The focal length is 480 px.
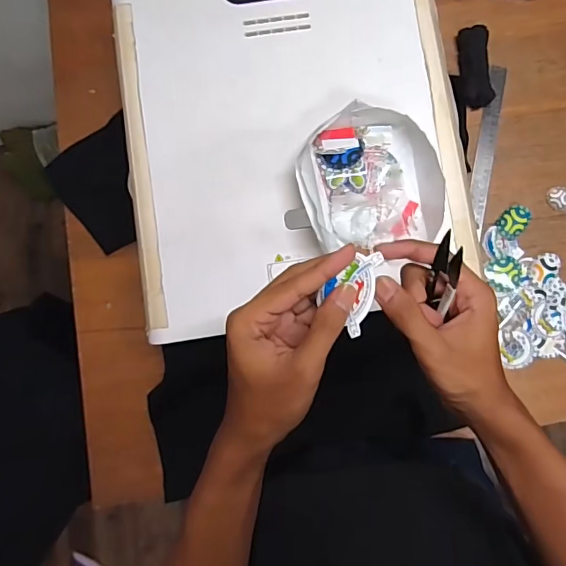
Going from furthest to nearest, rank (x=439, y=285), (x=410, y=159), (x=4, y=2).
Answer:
(x=4, y=2) → (x=410, y=159) → (x=439, y=285)

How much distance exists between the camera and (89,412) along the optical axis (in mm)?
721

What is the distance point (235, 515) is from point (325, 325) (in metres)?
0.151

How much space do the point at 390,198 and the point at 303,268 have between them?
0.252m

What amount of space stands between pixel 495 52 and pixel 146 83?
54.4 cm

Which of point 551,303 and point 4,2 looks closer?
point 551,303

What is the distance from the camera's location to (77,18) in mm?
792

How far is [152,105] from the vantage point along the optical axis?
58.5cm

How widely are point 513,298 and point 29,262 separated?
150.3 centimetres

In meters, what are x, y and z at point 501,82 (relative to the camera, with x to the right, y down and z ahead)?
(0.354, -0.324, 0.718)

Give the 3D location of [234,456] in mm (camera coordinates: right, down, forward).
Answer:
(-32, 118, 340)

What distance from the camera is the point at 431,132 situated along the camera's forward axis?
0.554 metres

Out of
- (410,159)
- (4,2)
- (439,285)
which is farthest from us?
(4,2)

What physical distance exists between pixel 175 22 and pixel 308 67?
17.3cm

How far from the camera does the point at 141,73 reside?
59.0cm

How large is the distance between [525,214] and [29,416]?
1.071 meters

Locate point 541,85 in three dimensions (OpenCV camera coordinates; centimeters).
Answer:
(41.8, -32.0, 71.3)

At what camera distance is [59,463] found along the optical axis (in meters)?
1.113

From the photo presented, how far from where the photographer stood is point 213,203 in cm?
57.3

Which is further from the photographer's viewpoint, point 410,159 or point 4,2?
point 4,2

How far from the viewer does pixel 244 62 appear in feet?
1.911

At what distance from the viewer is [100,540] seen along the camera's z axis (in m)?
1.509

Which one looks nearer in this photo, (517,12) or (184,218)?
(184,218)
